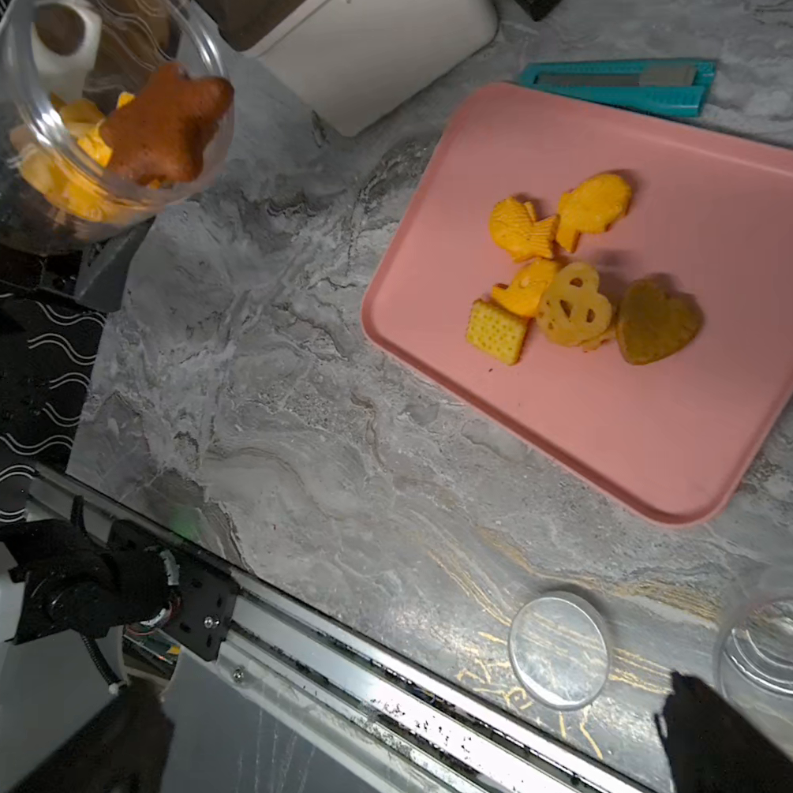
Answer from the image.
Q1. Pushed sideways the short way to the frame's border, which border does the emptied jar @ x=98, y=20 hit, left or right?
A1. left

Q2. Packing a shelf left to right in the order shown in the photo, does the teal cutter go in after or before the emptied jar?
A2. after

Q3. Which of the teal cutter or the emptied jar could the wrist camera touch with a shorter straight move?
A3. the emptied jar

